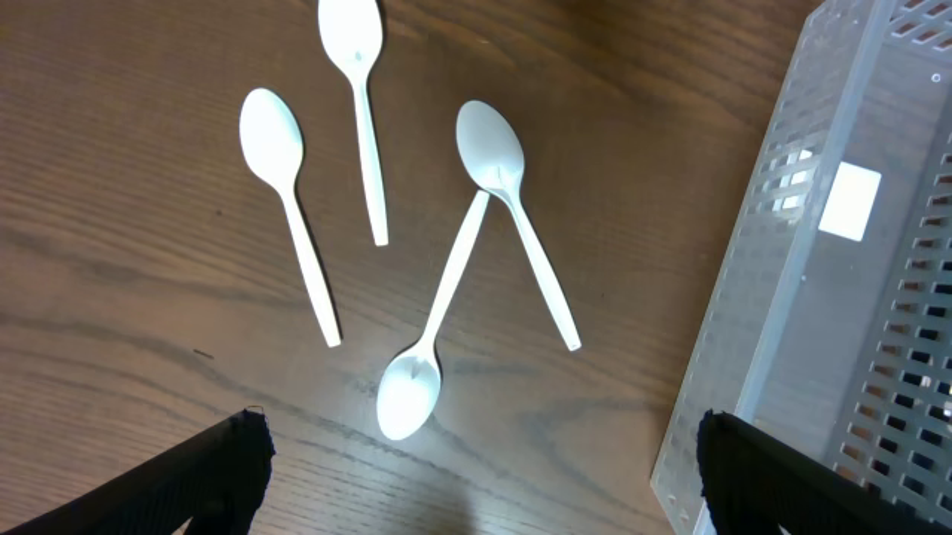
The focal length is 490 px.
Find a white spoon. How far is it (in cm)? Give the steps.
Position in the image: (272, 146)
Edges: (258, 88), (314, 311)
Size in the image = √((314 − 258)² + (311 − 88)²) = 230 px
Actual size ≈ 14.4 cm
Depth = focal length × actual size ÷ size in the image = 490 × 14.4 ÷ 230 = 30.7 cm
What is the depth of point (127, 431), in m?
0.309
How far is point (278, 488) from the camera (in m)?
0.310
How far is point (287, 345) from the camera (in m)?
0.307
